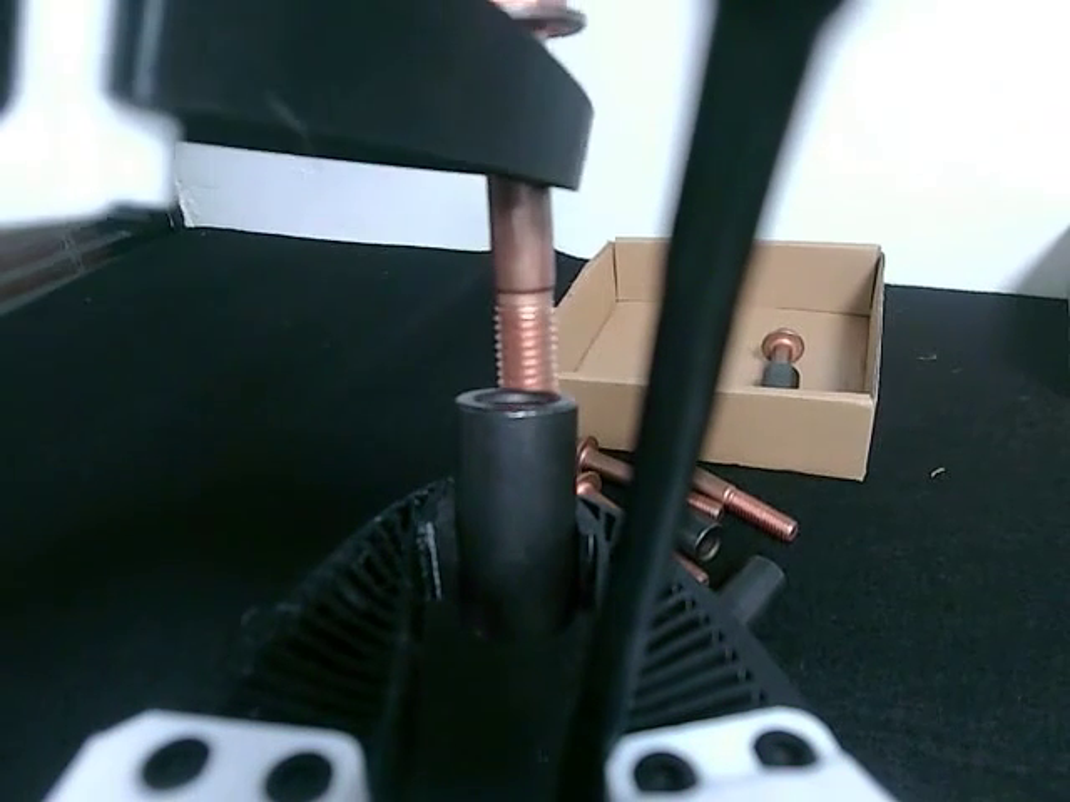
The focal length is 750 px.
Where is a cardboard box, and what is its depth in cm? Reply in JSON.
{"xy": [811, 288], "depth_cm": 40.2}
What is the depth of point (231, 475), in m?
0.37
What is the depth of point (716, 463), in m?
0.32
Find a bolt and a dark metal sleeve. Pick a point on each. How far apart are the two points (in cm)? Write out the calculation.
Bolt: at (781, 346), depth: about 36.1 cm
Dark metal sleeve: at (519, 547), depth: about 10.7 cm
Offset in the image plane: about 12.3 cm
Depth offset = 36.1 - 10.7 = 25.4 cm
Total distance = sqrt(offset in the image plane^2 + depth offset^2) = sqrt(12.3^2 + 25.4^2) = 28.2 cm
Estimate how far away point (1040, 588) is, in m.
0.25
